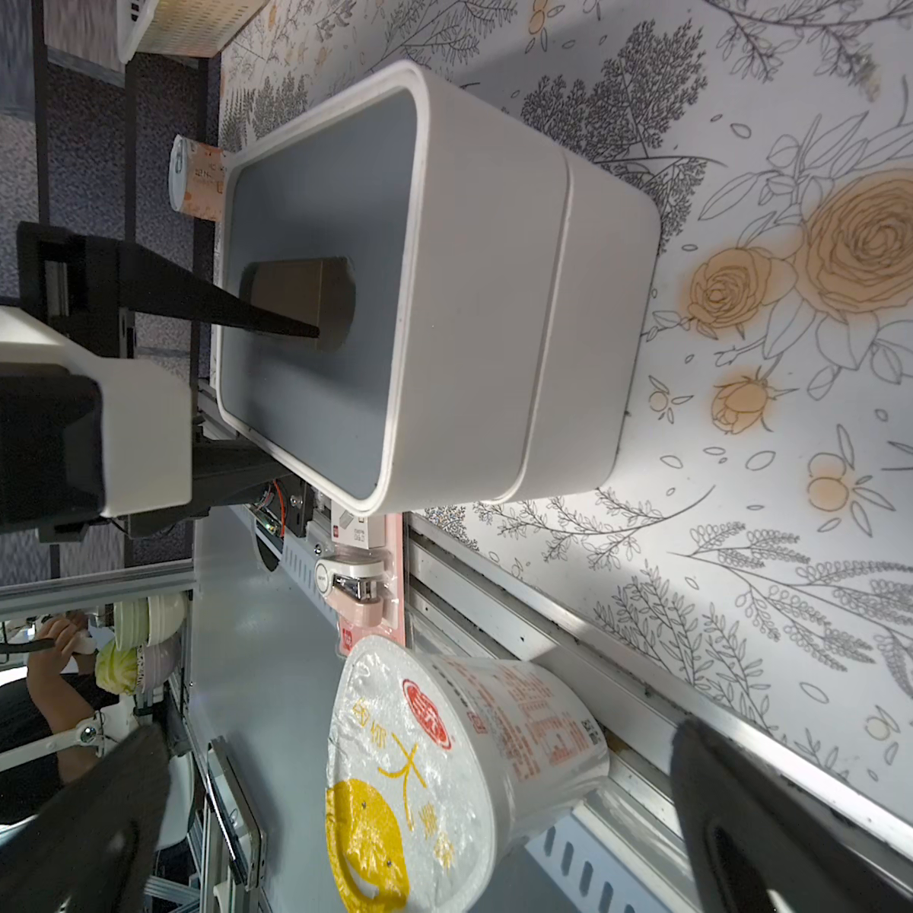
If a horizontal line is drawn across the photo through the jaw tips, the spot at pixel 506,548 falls above it.
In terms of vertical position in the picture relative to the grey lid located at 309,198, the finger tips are further down.
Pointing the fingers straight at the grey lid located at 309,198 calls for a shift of 40 millimetres left and 84 millimetres up.
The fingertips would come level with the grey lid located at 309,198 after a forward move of 146 millimetres.
